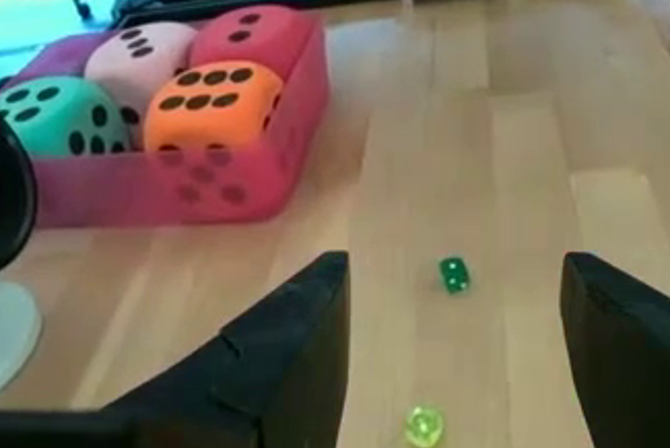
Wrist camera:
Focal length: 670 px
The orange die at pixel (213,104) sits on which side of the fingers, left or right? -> It's left for the orange die at pixel (213,104).
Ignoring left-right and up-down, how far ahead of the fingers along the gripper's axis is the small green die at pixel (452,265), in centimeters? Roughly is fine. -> 24 cm ahead.
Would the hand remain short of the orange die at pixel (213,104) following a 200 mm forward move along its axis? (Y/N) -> Y
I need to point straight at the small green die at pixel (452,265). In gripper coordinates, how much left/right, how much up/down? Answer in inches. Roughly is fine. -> It's 1 in to the right and 5 in down in the gripper's frame.
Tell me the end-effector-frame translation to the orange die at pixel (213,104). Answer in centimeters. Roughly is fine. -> In the end effector's own frame, reaching the orange die at pixel (213,104) takes a move of 12 cm to the left, 6 cm down and 32 cm forward.
